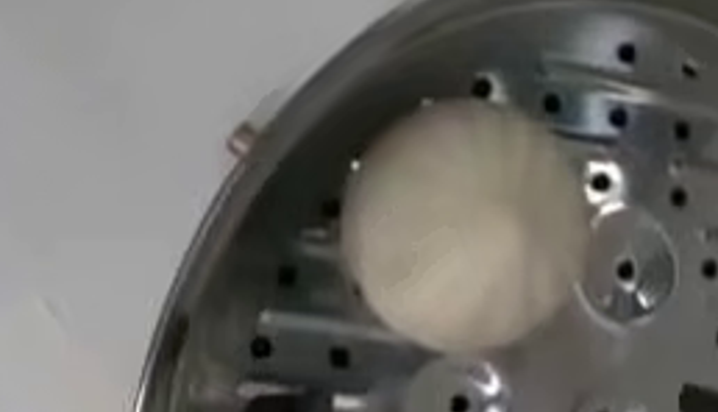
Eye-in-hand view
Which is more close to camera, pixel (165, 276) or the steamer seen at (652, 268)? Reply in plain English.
Looking at pixel (165, 276) and the steamer seen at (652, 268), the camera sits closer to the steamer seen at (652, 268).
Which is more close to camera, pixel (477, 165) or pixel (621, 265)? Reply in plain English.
Looking at pixel (477, 165) and pixel (621, 265), the camera sits closer to pixel (477, 165).
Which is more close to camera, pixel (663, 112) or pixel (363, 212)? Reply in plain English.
Looking at pixel (663, 112) and pixel (363, 212), the camera sits closer to pixel (363, 212).
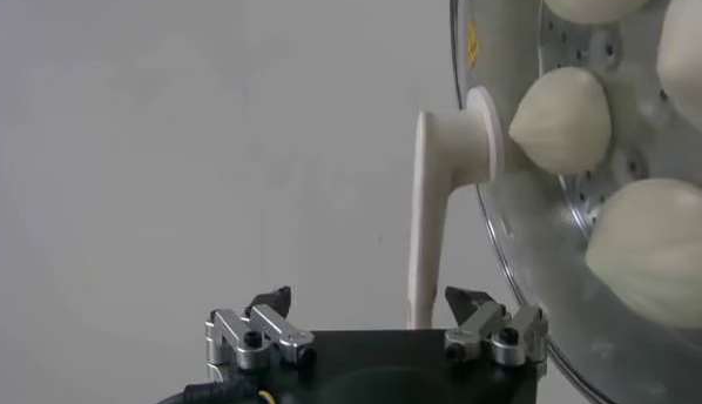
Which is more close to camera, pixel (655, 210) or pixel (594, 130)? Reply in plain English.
Looking at pixel (655, 210) and pixel (594, 130), the camera sits closer to pixel (655, 210).
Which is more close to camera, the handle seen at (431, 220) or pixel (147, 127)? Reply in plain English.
Looking at the handle seen at (431, 220) and pixel (147, 127), the camera sits closer to the handle seen at (431, 220).
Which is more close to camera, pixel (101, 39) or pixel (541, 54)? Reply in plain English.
Looking at pixel (101, 39) and pixel (541, 54), the camera sits closer to pixel (541, 54).
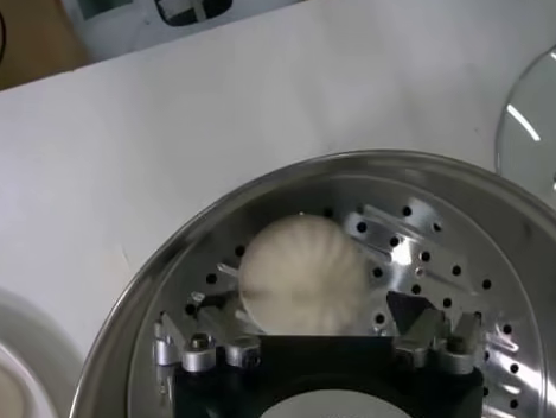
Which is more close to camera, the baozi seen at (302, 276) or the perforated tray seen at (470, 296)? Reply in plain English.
Looking at the baozi seen at (302, 276) and the perforated tray seen at (470, 296), the camera sits closer to the baozi.
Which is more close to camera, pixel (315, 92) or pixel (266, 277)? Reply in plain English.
Looking at pixel (315, 92) and pixel (266, 277), the camera sits closer to pixel (266, 277).
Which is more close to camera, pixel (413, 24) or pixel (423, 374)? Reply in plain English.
Looking at pixel (413, 24) and pixel (423, 374), the camera sits closer to pixel (423, 374).
